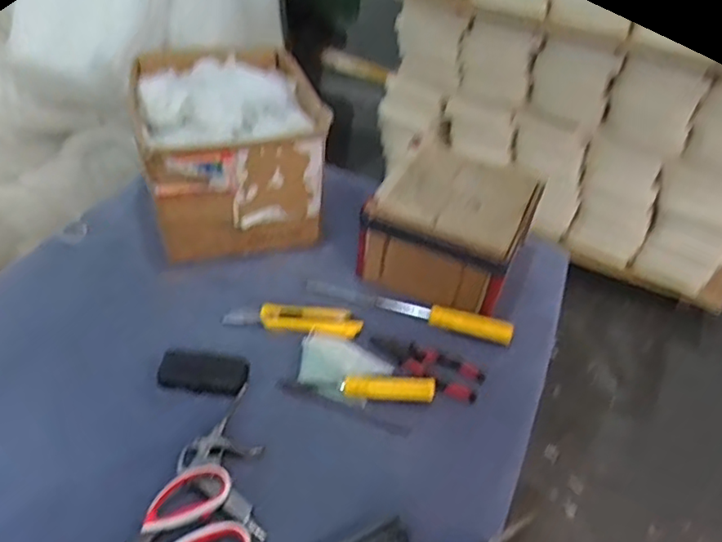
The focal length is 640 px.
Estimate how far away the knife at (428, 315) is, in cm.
91.3
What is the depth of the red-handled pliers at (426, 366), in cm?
86.2
